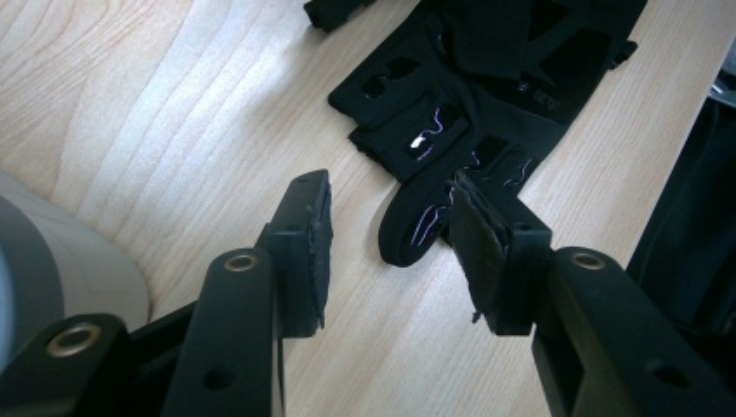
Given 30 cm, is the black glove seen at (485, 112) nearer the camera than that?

yes

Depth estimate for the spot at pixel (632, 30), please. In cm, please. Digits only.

22

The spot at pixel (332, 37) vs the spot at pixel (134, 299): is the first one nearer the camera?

no

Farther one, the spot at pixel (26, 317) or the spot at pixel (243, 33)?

spot at pixel (243, 33)

